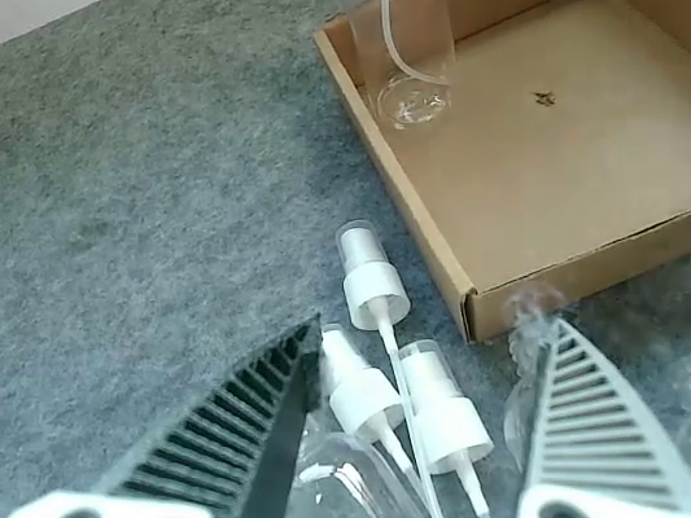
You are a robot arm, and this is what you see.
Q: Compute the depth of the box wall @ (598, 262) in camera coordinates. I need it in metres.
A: Depth: 0.191 metres.
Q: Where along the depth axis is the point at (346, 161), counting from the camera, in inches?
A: Estimated at 10.8 inches.
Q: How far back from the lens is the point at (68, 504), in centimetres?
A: 7.9 centimetres.
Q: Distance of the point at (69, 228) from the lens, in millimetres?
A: It's 295 millimetres away.
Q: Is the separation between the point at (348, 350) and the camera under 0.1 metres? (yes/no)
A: no
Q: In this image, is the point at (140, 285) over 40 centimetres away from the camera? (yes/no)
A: no
